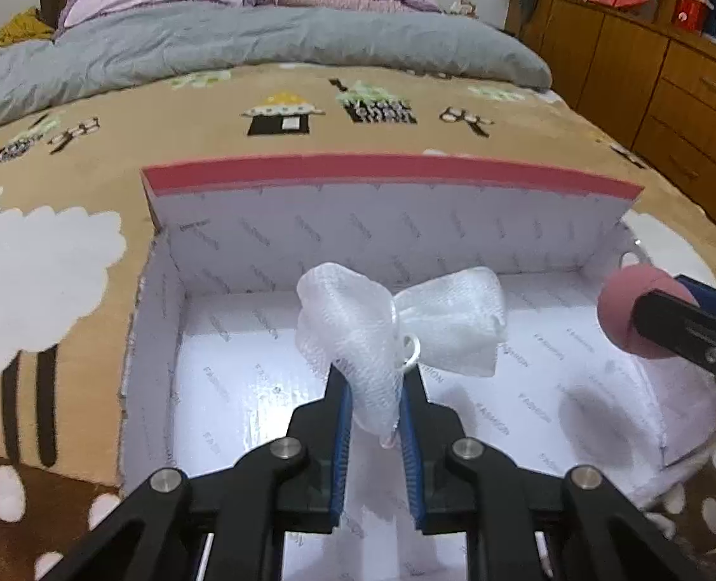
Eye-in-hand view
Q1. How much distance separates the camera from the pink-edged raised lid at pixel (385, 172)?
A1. 16.9 cm

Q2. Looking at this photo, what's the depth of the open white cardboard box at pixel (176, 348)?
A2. 19.0 cm

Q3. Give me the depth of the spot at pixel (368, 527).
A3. 14.6 cm

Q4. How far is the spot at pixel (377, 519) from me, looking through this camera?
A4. 14.8 cm

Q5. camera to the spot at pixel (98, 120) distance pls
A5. 46.0 cm

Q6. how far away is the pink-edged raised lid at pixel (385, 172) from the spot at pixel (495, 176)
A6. 5.5 cm

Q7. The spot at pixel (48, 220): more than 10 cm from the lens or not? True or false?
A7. true

